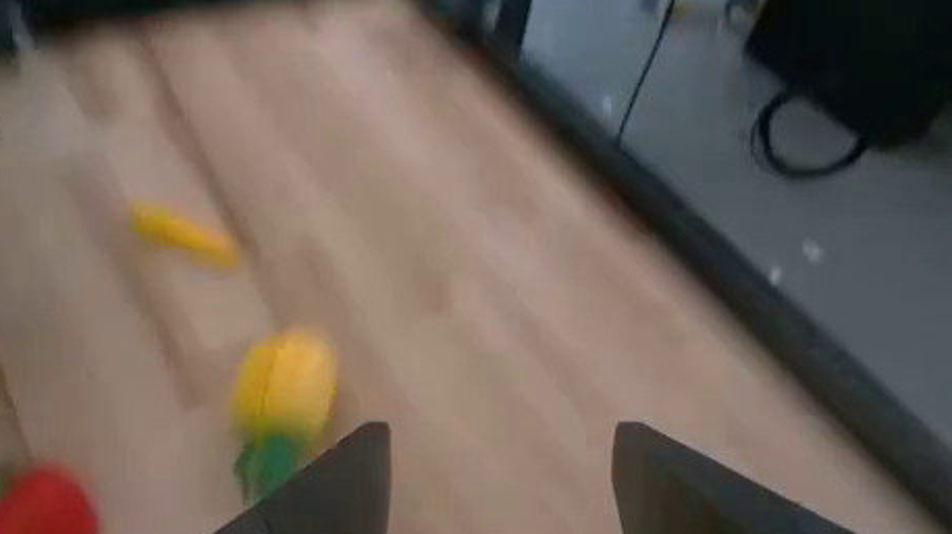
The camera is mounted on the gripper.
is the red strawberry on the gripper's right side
no
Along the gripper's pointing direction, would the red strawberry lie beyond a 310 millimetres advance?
no
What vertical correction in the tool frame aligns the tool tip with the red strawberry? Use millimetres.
down 117 millimetres
